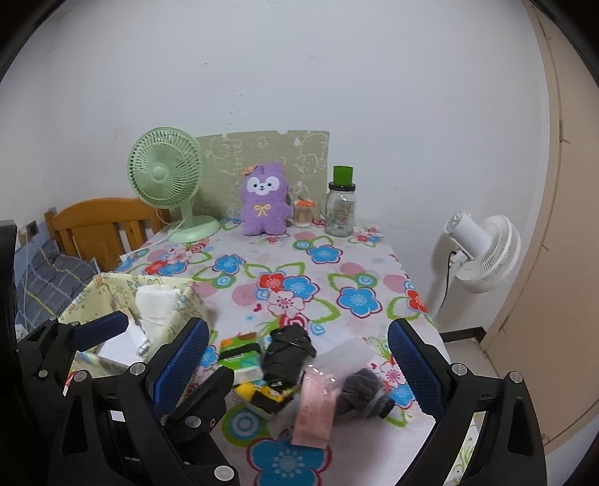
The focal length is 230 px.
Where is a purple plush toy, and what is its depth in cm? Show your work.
Position in the image: (265, 211)
Edge pixels: (241, 199), (285, 198)
Size in the image = √((285 − 241)² + (199 − 198)²) = 44 px
Real size ≈ 12.5 cm
Distance from the camera = focal length × real size ÷ size in the image = 230 × 12.5 ÷ 44 = 65.3 cm
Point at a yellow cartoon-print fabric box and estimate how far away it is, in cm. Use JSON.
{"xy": [109, 292], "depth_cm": 29.0}
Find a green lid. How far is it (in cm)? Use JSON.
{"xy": [341, 172], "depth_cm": 55.3}
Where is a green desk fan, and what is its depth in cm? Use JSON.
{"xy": [165, 159], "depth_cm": 45.1}
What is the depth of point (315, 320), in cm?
35.4
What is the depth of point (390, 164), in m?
0.65
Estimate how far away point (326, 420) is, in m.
0.20
